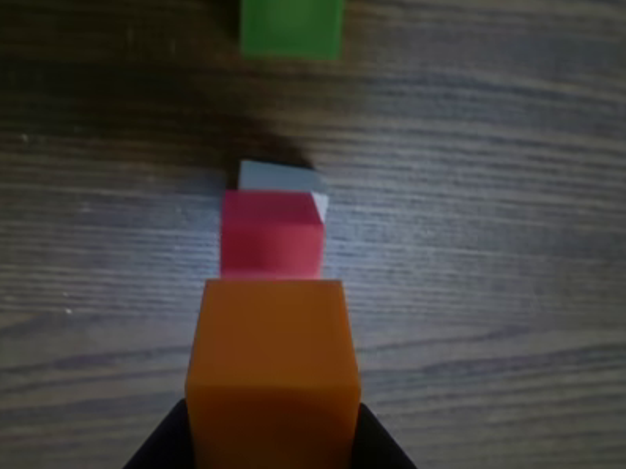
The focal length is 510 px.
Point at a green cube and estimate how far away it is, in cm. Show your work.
Pixel: (292, 5)
Opposite edges: (240, 9), (342, 9)
Apparent size = 342 − 240 = 102 px
True size ≈ 2.6 cm
Depth = focal length × true size ÷ apparent size = 510 × 2.6 ÷ 102 = 13.0 cm
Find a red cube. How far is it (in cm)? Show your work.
Pixel: (272, 239)
Opposite edges: (221, 234), (324, 234)
Apparent size = 324 − 221 = 103 px
True size ≈ 2.5 cm
Depth = focal length × true size ÷ apparent size = 510 × 2.5 ÷ 103 = 12.4 cm
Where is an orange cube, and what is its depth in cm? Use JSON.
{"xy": [273, 373], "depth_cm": 8.0}
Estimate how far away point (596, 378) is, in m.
0.21
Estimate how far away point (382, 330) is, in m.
0.20
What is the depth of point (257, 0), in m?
0.13
